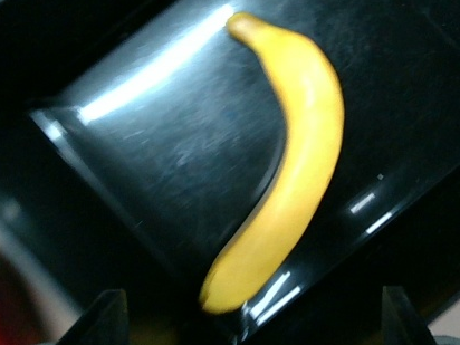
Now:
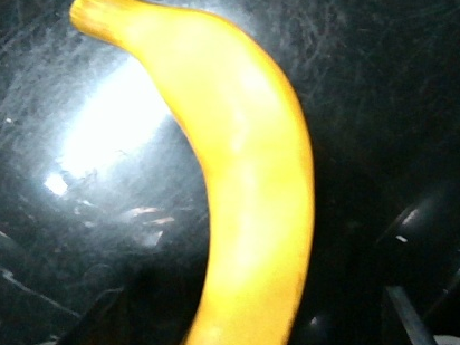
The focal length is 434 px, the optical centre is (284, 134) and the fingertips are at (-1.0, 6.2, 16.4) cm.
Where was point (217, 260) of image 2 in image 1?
[289, 160]
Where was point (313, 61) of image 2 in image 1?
[347, 69]
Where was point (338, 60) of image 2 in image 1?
[361, 71]
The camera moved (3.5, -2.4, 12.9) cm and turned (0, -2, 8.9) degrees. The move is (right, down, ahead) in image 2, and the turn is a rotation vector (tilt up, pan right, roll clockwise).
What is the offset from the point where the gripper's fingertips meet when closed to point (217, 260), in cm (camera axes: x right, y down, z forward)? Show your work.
In image 1: (289, 160)
Lens distortion: small
With the camera's turn undone = (289, 160) rotated by (0, 2, -8.9) degrees = (308, 158)
Disparity in y = 158 - 260 = -102 px
Pixels from centre = 158 - 134 = 24 px
Depth = (focal length * move down - pixels from centre * move ahead) / disparity = (434 * (-2.4) - 24 * 12.9) / (-102) = (-1041.6 - 309.6) / (-102) = -1351.2 / (-102) = 13.2 cm
Right of the camera = (x - centre x) * depth / focal length = (217 - 284) * 13.2 / 434 = -2.0 cm
Down from the camera = (y - centre y) * depth / focal length = (260 - 134) * 13.2 / 434 = 3.8 cm
Offset = (right, down, depth) - fingertips = (-2.0, 3.8, 13.2) - (-1.0, 6.2, 16.4) = (-1.0, -2.4, -3.2) cm
Between the fingers? no
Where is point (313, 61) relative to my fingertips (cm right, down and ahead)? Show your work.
In image 1: (347, 69)
Lens distortion: small
With the camera's turn undone = (347, 69) rotated by (0, 2, -8.9) degrees = (352, 58)
Disparity in x = 352 - 313 = 39 px
Pixels from centre = 352 - 284 = 68 px
Depth = (focal length * move right - pixels from centre * move ahead) / disparity = (434 * 3.5 - 68 * 12.9) / 39 = (1519 - 877.2) / 39 = 641.8 / 39 = 16.5 cm
Right of the camera = (x - centre x) * depth / focal length = (313 - 284) * 16.5 / 434 = 1.1 cm
Down from the camera = (y - centre y) * depth / focal length = (61 - 134) * 16.5 / 434 = -2.8 cm
Offset = (right, down, depth) - fingertips = (1.1, -2.8, 16.5) - (-1.0, 6.2, 16.4) = (2.1, -9.0, 0.1) cm
Between the fingers? no
